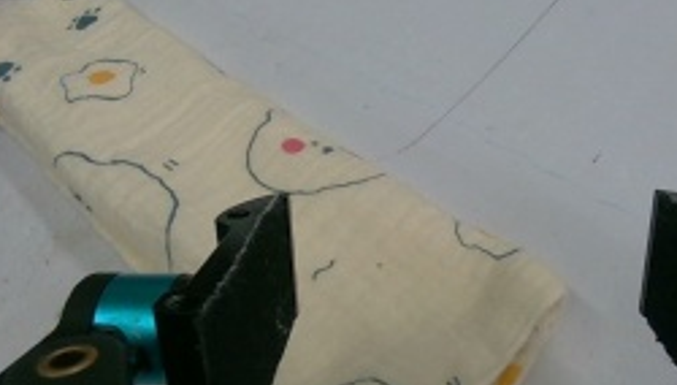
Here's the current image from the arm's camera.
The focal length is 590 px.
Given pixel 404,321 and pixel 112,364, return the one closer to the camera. pixel 112,364
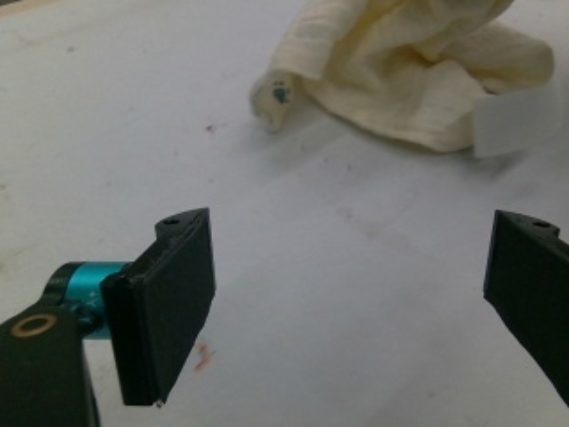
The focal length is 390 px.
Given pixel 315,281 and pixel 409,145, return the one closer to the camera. pixel 315,281
